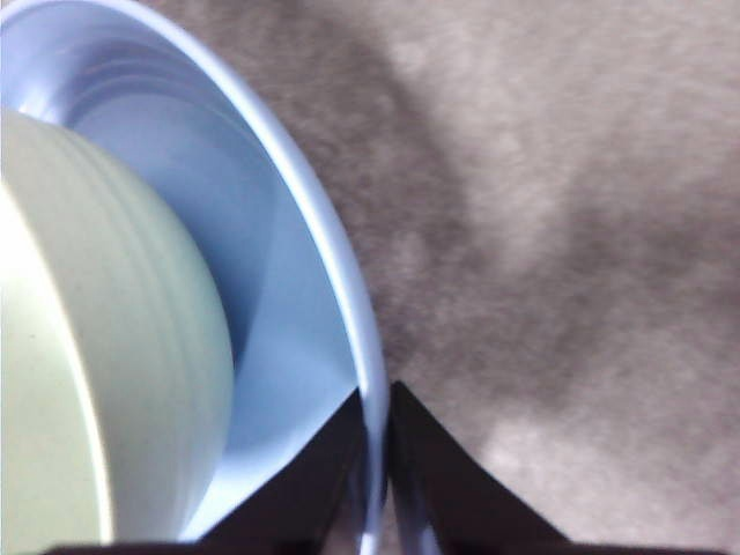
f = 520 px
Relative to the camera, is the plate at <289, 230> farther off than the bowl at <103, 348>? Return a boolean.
true

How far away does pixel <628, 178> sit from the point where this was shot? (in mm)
93 mm

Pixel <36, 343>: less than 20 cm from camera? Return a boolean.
true

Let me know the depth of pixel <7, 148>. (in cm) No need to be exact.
9 cm

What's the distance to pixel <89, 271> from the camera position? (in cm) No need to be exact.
9 cm

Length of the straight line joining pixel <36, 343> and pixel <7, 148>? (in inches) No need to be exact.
3 in

